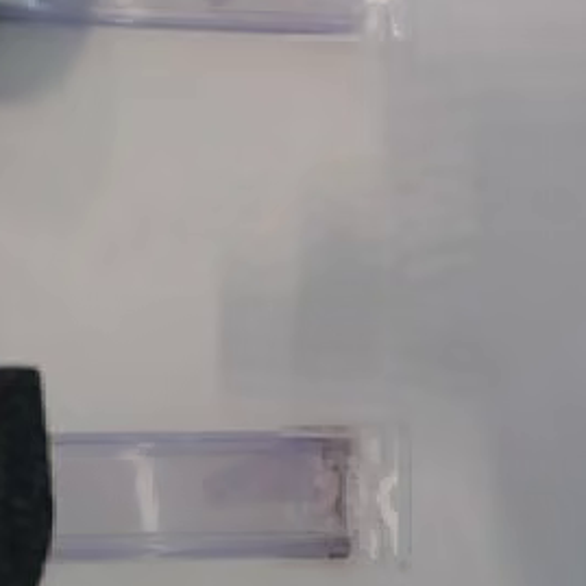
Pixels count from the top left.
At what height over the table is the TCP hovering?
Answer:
The drop is 18.2 cm.
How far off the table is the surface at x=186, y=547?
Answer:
Its height is 0.0 cm.
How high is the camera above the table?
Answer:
The camera is at 30.4 cm.
